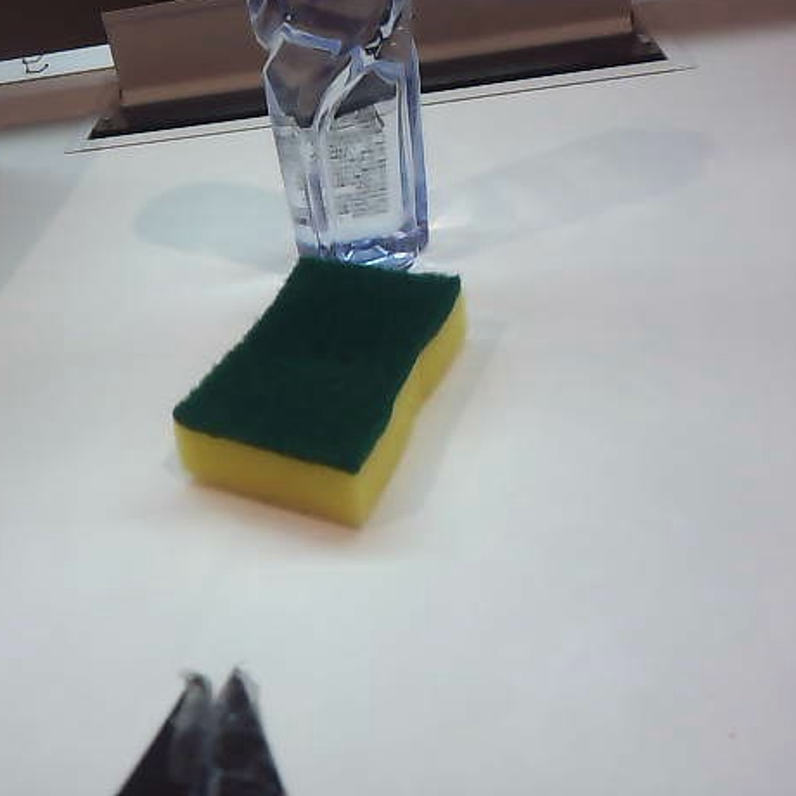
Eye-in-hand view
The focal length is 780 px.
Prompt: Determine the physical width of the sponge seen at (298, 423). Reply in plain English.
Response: Edge to edge, the sponge seen at (298, 423) spans 6.9 centimeters.

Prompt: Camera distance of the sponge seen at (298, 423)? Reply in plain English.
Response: The depth of the sponge seen at (298, 423) is 25.4 centimeters.

